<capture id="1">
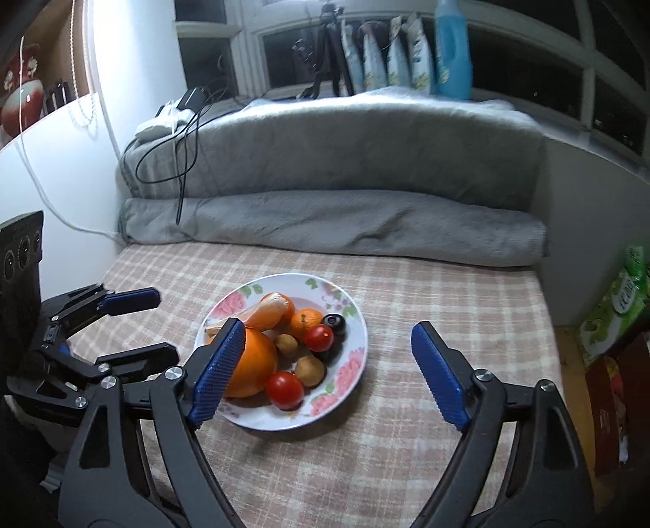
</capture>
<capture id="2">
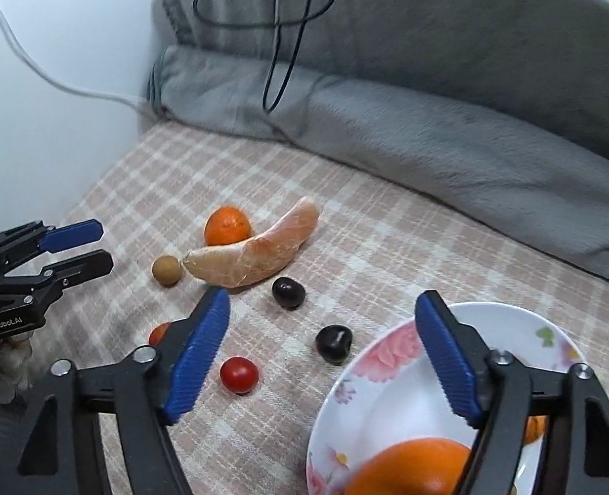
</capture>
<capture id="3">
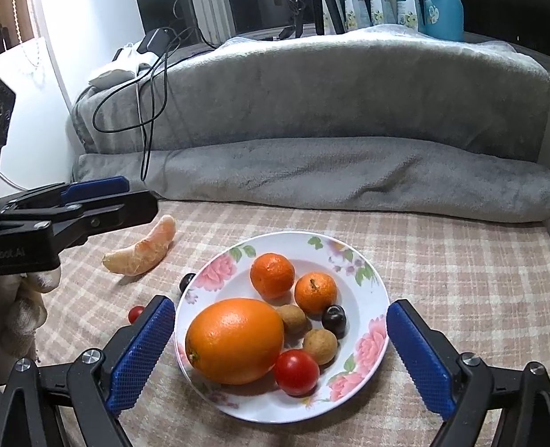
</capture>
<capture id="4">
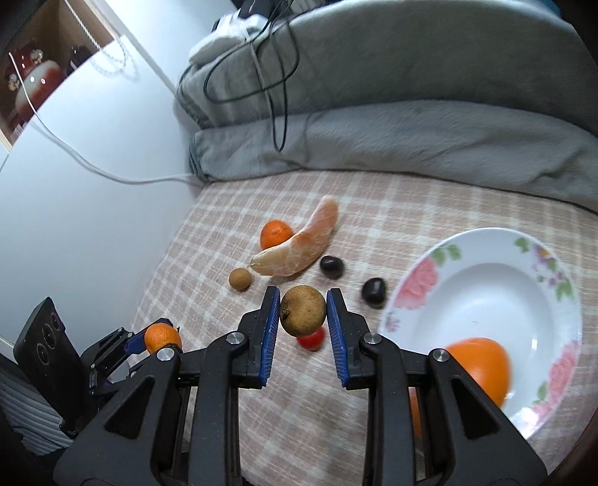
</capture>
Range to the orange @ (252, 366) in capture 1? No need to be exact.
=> 18 cm
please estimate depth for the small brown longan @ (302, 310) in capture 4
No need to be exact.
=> 11 cm
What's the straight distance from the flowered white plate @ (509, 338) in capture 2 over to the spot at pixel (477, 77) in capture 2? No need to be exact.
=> 19 cm
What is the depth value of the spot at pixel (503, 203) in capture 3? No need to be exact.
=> 24 cm
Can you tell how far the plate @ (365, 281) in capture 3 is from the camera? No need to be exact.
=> 22 cm
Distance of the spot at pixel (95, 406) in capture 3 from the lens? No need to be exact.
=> 5 cm
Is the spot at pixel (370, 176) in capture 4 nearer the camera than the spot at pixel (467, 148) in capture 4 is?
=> no
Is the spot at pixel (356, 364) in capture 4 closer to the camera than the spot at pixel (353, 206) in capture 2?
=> yes
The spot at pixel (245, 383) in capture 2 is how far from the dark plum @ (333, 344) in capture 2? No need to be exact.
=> 6 cm
